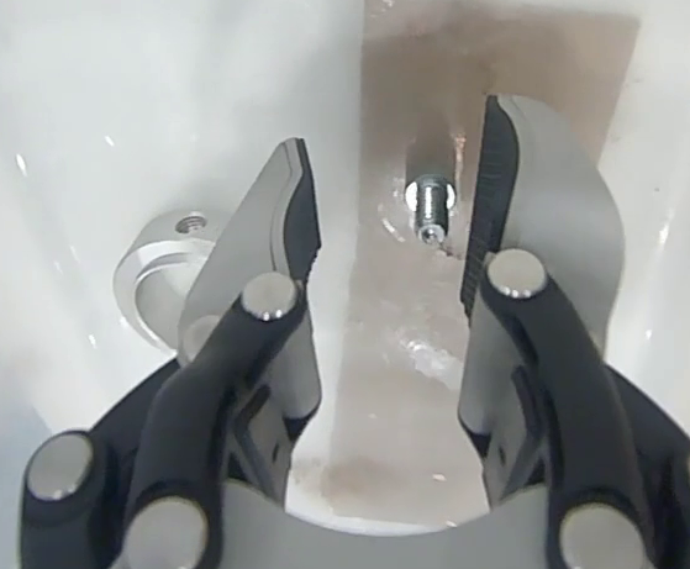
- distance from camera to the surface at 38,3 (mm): 126
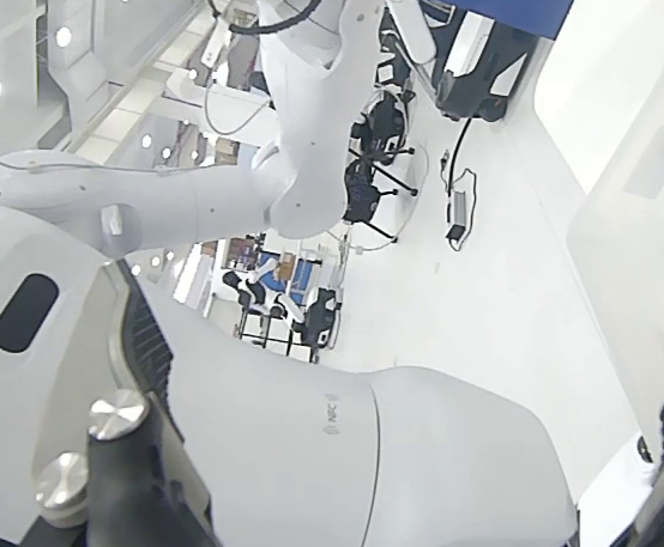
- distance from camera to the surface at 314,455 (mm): 454
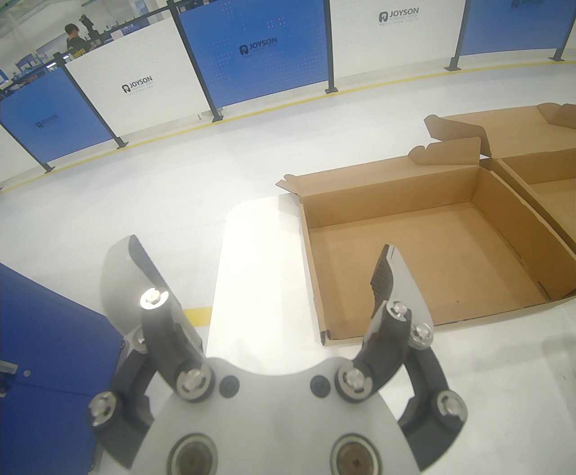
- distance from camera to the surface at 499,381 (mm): 217
